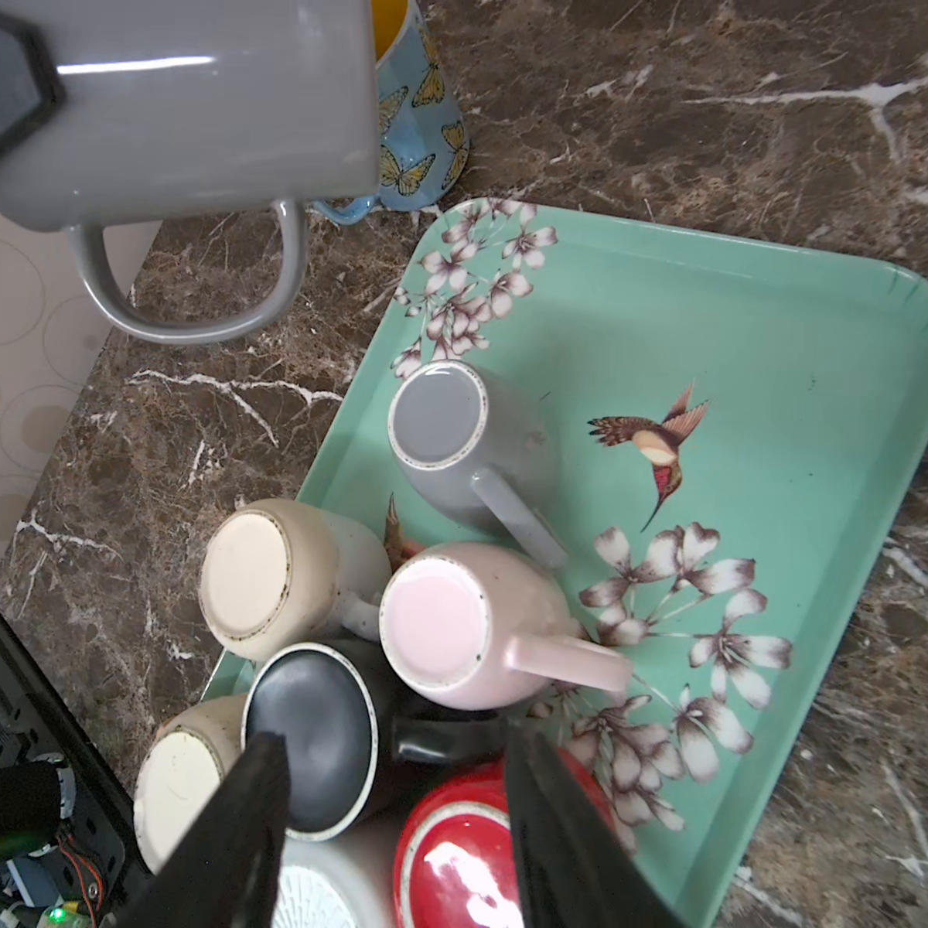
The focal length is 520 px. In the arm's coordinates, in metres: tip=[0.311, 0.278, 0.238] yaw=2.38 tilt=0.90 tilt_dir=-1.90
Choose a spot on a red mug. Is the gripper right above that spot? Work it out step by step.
Red mug: pixel (456, 864)
Going straight down, the gripper lands at: (584, 688)
Gap right in the image ≈ -0.043 m
Gap up in the image ≈ -0.059 m
Image right, in the arm's axes = (cos(yaw), sin(yaw)) = (cos(2.38), sin(2.38)) = (-0.724, 0.690)
Image up, in the arm's axes = (-sin(yaw), cos(yaw)) = (-0.690, -0.724)
Move = gap right * image right + gap up * image up = -0.043 * (-0.724, 0.690) + (-0.059) * (-0.690, -0.724) = (0.072, 0.013) m
New position = tip + move = (0.311, 0.278) + (0.072, 0.013) = (0.383, 0.291) m
Distance to move = sqrt(0.072^2 + 0.013^2) = 0.073 m
Lined up (within 0.02 m)? 0.073 >= 0.02, so no
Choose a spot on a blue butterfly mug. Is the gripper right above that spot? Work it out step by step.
Blue butterfly mug: pixel (421, 124)
Going straight down, the gripper lands at: (584, 688)
Gap right in the image ≈ -0.062 m
Gap up in the image ≈ 0.333 m
Image right, in the arm's axes = (cos(yaw), sin(yaw)) = (cos(2.38), sin(2.38)) = (-0.724, 0.690)
Image up, in the arm's axes = (-sin(yaw), cos(yaw)) = (-0.690, -0.724)
Move = gap right * image right + gap up * image up = -0.062 * (-0.724, 0.690) + 0.333 * (-0.690, -0.724) = (-0.185, -0.284) m
New position = tip + move = (0.311, 0.278) + (-0.185, -0.284) = (0.126, -0.006) m
Distance to move = sqrt((-0.185)^2 + (-0.284)^2) = 0.339 m
Lined up (within 0.02 m)? 0.339 >= 0.02, so no
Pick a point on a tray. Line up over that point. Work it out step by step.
Tray: pixel (817, 342)
Going straight down, the gripper lands at: (584, 688)
Gap right in the image ≈ 0.133 m
Gap up in the image ≈ 0.162 m
Image right, in the arm's axes = (cos(yaw), sin(yaw)) = (cos(2.38), sin(2.38)) = (-0.724, 0.690)
Image up, in the arm's axes = (-sin(yaw), cos(yaw)) = (-0.690, -0.724)
Move = gap right * image right + gap up * image up = 0.133 * (-0.724, 0.690) + 0.162 * (-0.690, -0.724) = (-0.208, -0.026) m
New position = tip + move = (0.311, 0.278) + (-0.208, -0.026) = (0.103, 0.252) m
Distance to move = sqrt((-0.208)^2 + (-0.026)^2) = 0.210 m
Lined up already (within 0.02 m)? 0.210 >= 0.02, so no
